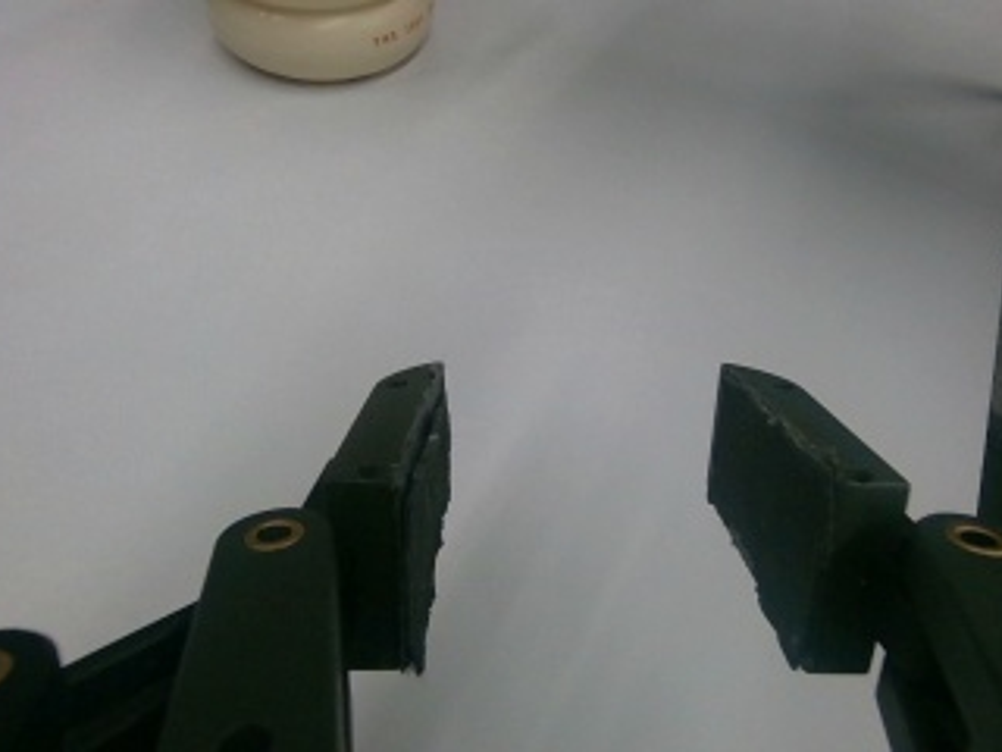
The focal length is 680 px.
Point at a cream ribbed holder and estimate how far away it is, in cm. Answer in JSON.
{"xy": [314, 39], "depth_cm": 28.3}
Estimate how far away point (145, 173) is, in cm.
26.4
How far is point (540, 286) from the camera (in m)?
0.250
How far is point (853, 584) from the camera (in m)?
0.073
